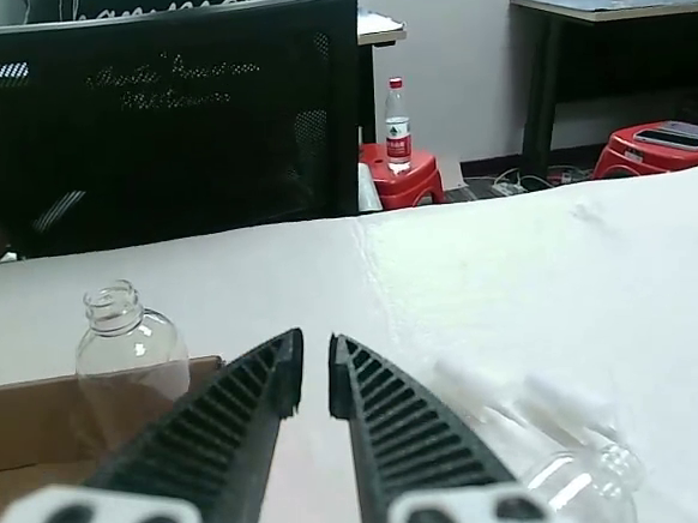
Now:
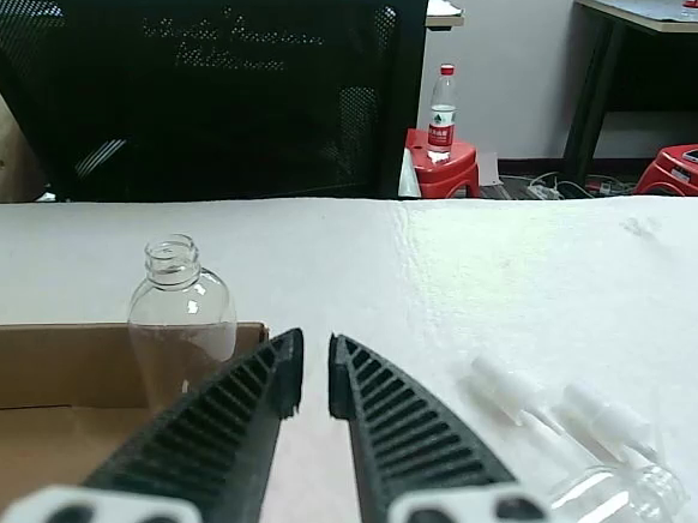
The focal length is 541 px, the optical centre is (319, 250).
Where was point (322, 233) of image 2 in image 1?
[282, 258]
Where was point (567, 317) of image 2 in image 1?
[524, 310]
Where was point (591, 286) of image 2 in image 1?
[545, 276]
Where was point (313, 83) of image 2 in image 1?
[259, 113]
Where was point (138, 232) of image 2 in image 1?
[99, 280]
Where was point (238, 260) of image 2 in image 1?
[201, 296]
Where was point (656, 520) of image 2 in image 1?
[618, 498]
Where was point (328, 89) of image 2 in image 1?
[274, 117]
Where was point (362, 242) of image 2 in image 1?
[322, 262]
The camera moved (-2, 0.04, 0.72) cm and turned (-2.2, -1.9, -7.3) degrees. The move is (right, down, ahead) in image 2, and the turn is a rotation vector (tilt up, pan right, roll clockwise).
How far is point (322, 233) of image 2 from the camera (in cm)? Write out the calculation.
In image 1: (282, 258)
Lens distortion: small
Corrected for the turn = (282, 258) rotated by (2.2, 1.9, 7.3) degrees = (301, 234)
Shift in x = 301 - 322 = -21 px
Pixels from centre = 301 - 319 = -18 px
Depth = (focal length * move right - pixels from centre * move ahead) / shift = (541 * (-2) - (-18) * 0.72) / (-21) = (-1082 - (-12.96)) / (-21) = -1069.04 / (-21) = 50.9 cm
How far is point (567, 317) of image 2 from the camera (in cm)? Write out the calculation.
In image 1: (524, 310)
Lens distortion: small
Corrected for the turn = (524, 310) rotated by (2.2, 1.9, 7.3) degrees = (536, 317)
Shift in x = 536 - 567 = -31 px
Pixels from centre = 536 - 319 = 217 px
Depth = (focal length * move right - pixels from centre * move ahead) / shift = (541 * (-2) - 217 * 0.72) / (-31) = (-1082 - 156.24) / (-31) = -1238.24 / (-31) = 39.9 cm
